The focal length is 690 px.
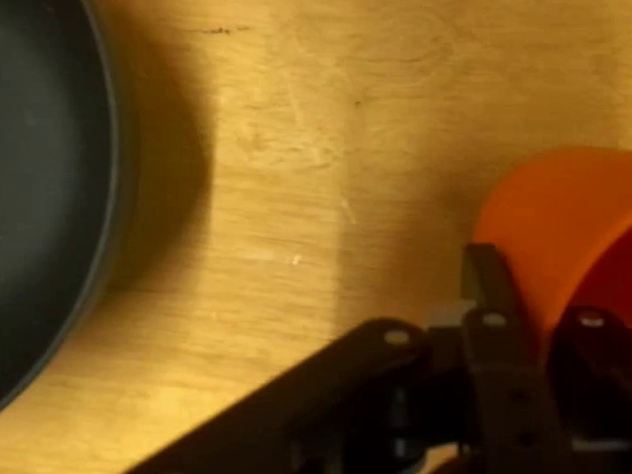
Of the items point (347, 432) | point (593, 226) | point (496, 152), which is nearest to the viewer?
point (347, 432)

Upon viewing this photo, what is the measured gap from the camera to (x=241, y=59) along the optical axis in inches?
9.15

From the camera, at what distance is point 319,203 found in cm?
23.3

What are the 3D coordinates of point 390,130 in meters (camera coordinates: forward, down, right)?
(0.228, -0.036, 0.025)

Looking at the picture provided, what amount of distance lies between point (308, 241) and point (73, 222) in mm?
78

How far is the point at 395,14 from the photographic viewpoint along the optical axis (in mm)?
225

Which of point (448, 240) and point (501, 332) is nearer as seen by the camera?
point (501, 332)

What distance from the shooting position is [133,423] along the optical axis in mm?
247

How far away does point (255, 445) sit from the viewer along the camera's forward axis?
95 mm

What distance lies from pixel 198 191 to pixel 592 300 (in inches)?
5.23

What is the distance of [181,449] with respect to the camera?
96mm

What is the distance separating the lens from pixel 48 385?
0.25 m

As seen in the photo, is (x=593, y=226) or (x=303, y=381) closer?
(x=303, y=381)

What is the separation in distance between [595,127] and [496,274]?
0.10 metres

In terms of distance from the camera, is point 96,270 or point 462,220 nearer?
point 96,270

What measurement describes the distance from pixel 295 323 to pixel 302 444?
14.1 cm

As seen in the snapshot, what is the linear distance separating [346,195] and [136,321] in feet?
0.28

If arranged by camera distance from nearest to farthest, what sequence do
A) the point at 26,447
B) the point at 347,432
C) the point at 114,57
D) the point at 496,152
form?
the point at 347,432 < the point at 114,57 < the point at 496,152 < the point at 26,447

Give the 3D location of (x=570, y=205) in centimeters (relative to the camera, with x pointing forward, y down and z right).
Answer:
(14.9, -0.7, 5.7)

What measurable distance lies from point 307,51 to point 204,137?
45mm

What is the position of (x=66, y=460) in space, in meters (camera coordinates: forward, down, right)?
(0.250, 0.077, -0.086)

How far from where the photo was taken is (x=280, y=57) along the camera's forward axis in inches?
9.09

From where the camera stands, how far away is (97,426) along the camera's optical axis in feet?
0.81
